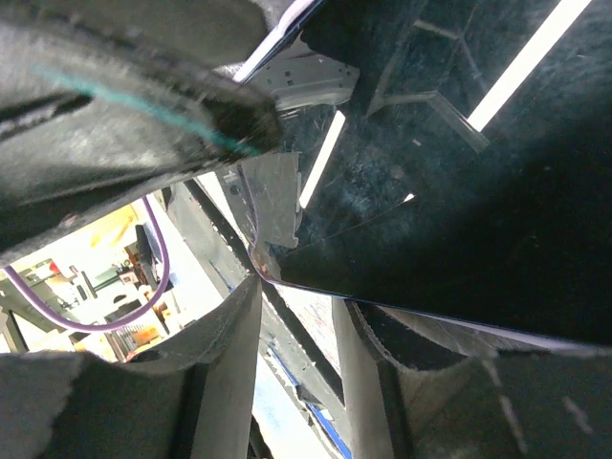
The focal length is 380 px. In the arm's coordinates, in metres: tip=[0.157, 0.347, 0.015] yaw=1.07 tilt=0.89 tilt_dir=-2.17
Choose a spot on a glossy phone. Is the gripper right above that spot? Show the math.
Glossy phone: at (459, 191)
Where the gripper would land: (299, 282)
Error right in the picture ≈ 0.043 m
Error up in the picture ≈ 0.068 m
Picture right, in the arm's axes = (cos(yaw), sin(yaw)) = (cos(1.07), sin(1.07)) = (0.480, 0.877)
Picture up, in the arm's axes = (-sin(yaw), cos(yaw)) = (-0.877, 0.480)
Move = error right × picture right + error up × picture up = 0.043 × (0.480, 0.877) + 0.068 × (-0.877, 0.480) = (-0.039, 0.070) m
New position = tip + move = (0.157, 0.347) + (-0.039, 0.070) = (0.118, 0.417) m
Distance to move = √((-0.039)² + 0.070²) = 0.080 m
Lined up (within 0.02 m)? 0.080 ≥ 0.02, so no
